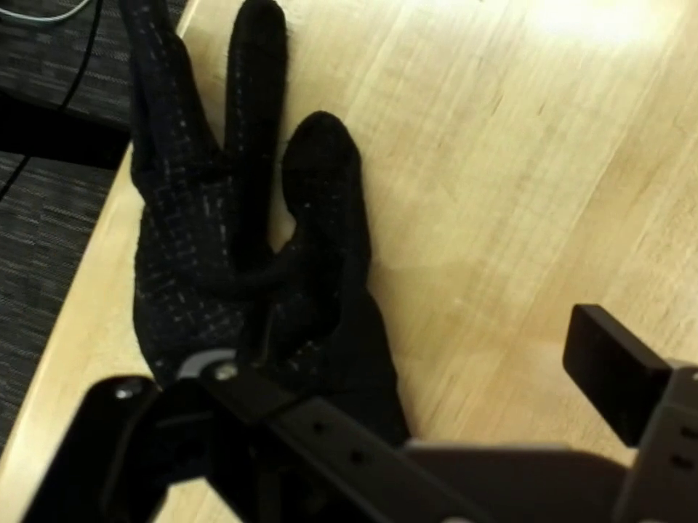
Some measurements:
Is the black cloth glove near 202,268 more in the foreground than the point at 573,355? no
Is the point at 47,195 more distant from the camera than 94 centimetres? yes
Quick one: the point at 63,54 or the point at 324,159, which is farther out from the camera? Reply in plain English. Out of the point at 324,159 and the point at 63,54, the one further from the camera is the point at 63,54.
Please tell me the depth of the point at 34,268 as seen from the camera. Answer in centimeters. No need to be exact. Reply in plain English. Seen from the camera, the point at 34,268 lies at a depth of 134 centimetres.
what depth is the point at 322,489 at
Answer in centimeters. No need to be exact. Reply in plain English. In camera coordinates, the point at 322,489 has a depth of 8 centimetres.
Estimate the distance from the camera to the point at 499,327. Answer in centimeters. No need to be exact. Reply in plain English. The camera's distance to the point at 499,327 comes out to 21 centimetres.
Estimate the distance that separates the point at 322,489 and the black cloth glove near 202,268. Answer in centimeters. No need to be exact. Reply in plain English. The actual distance between the point at 322,489 and the black cloth glove near 202,268 is close to 13 centimetres.
